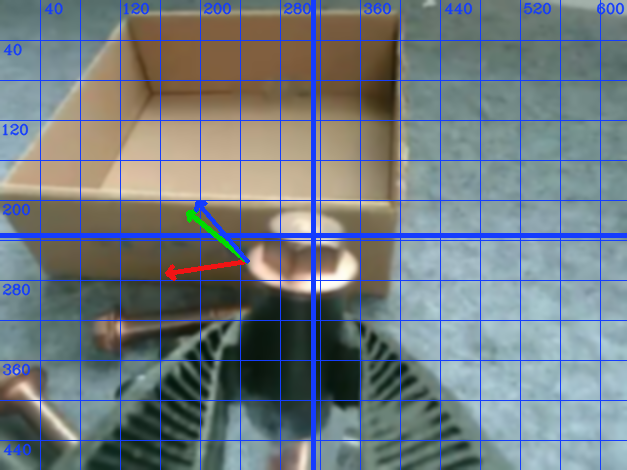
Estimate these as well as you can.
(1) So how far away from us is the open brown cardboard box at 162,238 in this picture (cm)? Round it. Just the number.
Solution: 23
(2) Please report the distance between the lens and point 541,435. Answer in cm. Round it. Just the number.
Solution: 20
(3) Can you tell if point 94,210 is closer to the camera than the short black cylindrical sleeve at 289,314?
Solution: No
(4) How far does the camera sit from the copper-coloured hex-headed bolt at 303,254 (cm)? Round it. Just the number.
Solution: 10
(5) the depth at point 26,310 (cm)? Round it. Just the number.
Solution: 26
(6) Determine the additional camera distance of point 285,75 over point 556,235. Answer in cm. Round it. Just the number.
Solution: 7
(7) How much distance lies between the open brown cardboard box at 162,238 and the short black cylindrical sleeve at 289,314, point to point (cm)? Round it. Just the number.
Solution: 14
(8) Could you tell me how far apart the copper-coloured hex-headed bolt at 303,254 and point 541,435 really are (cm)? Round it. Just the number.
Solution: 15
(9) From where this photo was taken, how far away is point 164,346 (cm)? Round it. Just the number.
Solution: 24
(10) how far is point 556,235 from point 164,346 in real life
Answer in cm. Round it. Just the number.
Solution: 18
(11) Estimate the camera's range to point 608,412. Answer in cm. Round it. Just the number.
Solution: 21
